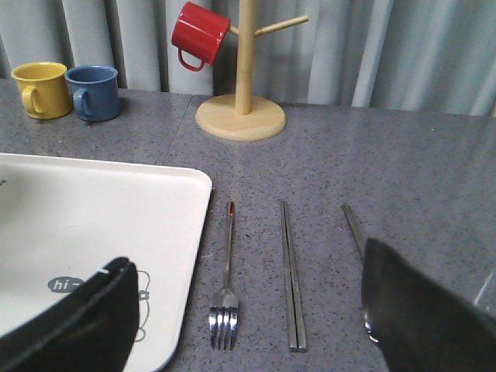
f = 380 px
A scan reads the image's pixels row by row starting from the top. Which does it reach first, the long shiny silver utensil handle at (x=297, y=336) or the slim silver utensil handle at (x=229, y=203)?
the slim silver utensil handle

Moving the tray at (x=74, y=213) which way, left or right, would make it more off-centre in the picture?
left

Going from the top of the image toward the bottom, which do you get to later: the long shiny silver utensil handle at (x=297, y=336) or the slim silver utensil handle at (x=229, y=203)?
the long shiny silver utensil handle

